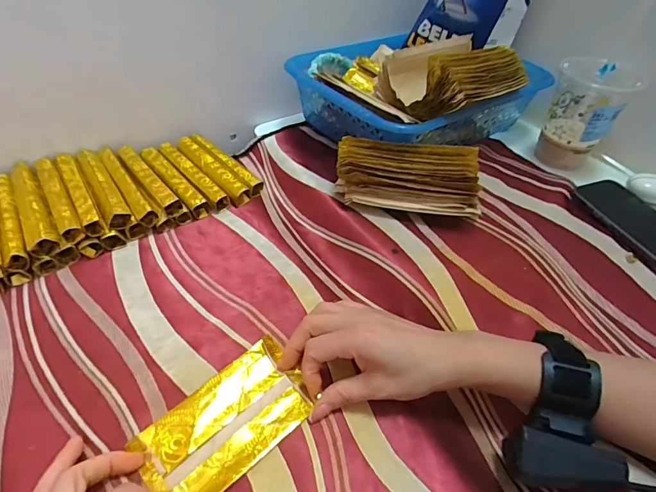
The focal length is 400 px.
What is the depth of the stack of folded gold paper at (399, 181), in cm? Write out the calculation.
Edges: (336, 171), (479, 182)
Physical size ≈ 16.1 cm
Size in pixels = √((479 - 336)² + (182 - 171)²) = 143 px
Distance from the camera = focal length · physical size / size in pixels = 400 · 16.1 / 143 = 45.0 cm
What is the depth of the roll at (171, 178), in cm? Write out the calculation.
Edges: (146, 148), (205, 216)
Physical size ≈ 10.8 cm
Size in pixels = √((205 - 146)² + (216 - 148)²) = 90 px
Distance from the camera = focal length · physical size / size in pixels = 400 · 10.8 / 90 = 48.0 cm
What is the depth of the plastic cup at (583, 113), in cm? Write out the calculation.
Edges: (615, 62), (538, 160)
Physical size ≈ 16.2 cm
Size in pixels = √((615 - 538)² + (160 - 62)²) = 125 px
Distance from the camera = focal length · physical size / size in pixels = 400 · 16.2 / 125 = 51.8 cm
